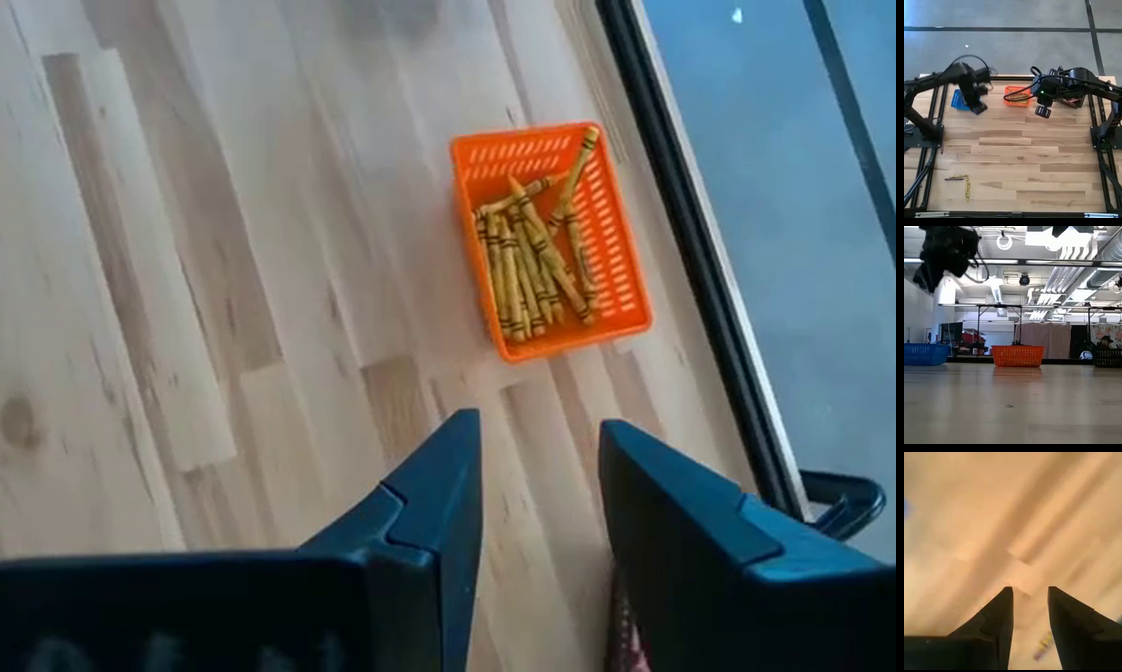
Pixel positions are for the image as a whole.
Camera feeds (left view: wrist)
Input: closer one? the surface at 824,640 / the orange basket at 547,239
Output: The surface at 824,640
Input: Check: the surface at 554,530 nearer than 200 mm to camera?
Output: No
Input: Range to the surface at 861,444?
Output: About 154.4 cm
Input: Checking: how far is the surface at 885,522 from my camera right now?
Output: About 153.0 cm
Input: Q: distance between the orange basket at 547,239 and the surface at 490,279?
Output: About 5.4 cm
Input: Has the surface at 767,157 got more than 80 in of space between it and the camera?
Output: No
